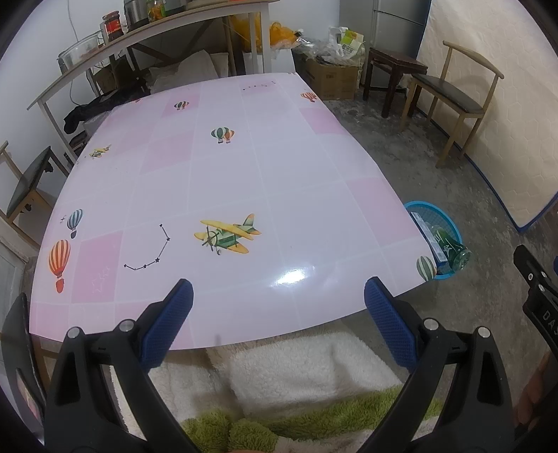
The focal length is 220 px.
Query: I'm trying to tell which is farther from the camera, point column 372, row 179 or point column 444, row 96. Reply in plain English.
Result: Looking at point column 372, row 179 and point column 444, row 96, the one further back is point column 444, row 96.
Query: In this image, is point column 429, row 235 over 110 cm away from the camera?
Result: No.
Query: Compute the depth of point column 152, row 104 in camera coordinates. Report lengths in centimeters. Roughly is fine. Reply in plain English.
Result: The distance between the camera and point column 152, row 104 comes out to 46 cm.
Query: Say the depth of point column 251, row 255. Report lengths in centimeters. Roughly is fine. Reply in plain English.
Result: The distance between the lens and point column 251, row 255 is 21 cm.
Query: Quick sanity check: point column 231, row 110 more than 24 cm out from the camera?
Result: Yes.
Query: Distance of point column 137, row 108 from the lens, in centimeters? Roughly is fine. Reply in plain English.
Result: Point column 137, row 108 has a depth from the camera of 46 cm.
Query: So how far is point column 251, row 255 from point column 231, row 110, in centimeters? Roughly is fine. Reply in plain English.
Result: The segment joining point column 251, row 255 and point column 231, row 110 has a length of 32 cm.
